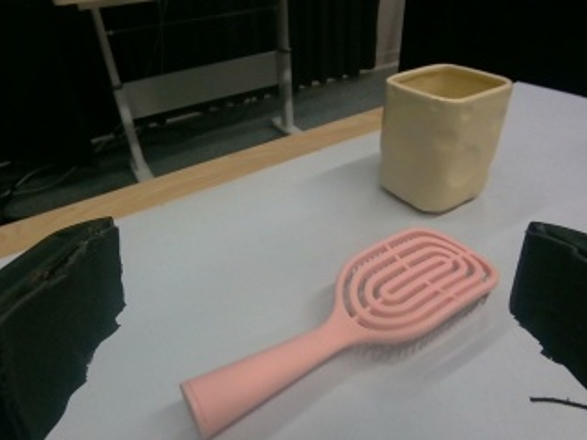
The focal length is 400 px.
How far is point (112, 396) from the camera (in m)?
0.241
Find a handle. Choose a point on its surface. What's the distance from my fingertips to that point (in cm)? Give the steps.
Where the fingertips would meet: at (312, 246), depth ≈ 11.4 cm
Handle: at (222, 393), depth ≈ 20.2 cm
Forward = object depth − fingertip depth = 20.2 − 11.4 = 8.8 cm
Right of the fingertips ≈ -3.8 cm
Down from the fingertips ≈ 8.0 cm
Distance = √(forward² + right² + down²) = √(8.8² + (-3.8)² + 8.0²) = 12.5 cm
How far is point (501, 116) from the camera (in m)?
0.335
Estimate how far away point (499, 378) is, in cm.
23.6
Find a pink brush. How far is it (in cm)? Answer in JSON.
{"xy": [417, 277], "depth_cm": 26.4}
